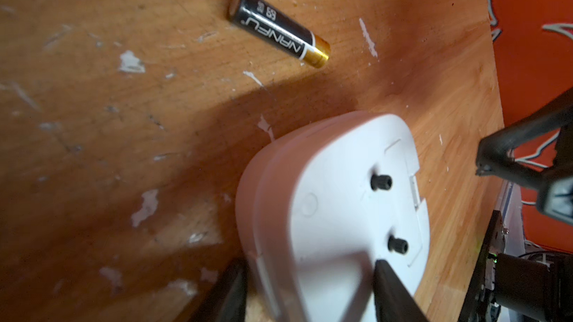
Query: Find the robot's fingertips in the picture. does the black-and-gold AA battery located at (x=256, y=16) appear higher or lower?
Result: In the picture, the black-and-gold AA battery located at (x=256, y=16) appears higher than the robot's fingertips.
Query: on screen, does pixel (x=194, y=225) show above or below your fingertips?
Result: In the shot, pixel (x=194, y=225) is above the fingertips.
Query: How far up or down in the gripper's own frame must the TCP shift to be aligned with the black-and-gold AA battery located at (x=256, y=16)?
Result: It's 9 centimeters up in the gripper's frame.
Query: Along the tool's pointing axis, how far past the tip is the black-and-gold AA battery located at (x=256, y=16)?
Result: That'd be 4 centimeters.
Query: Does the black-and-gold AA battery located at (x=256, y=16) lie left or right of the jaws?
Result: Left, judging by the image.
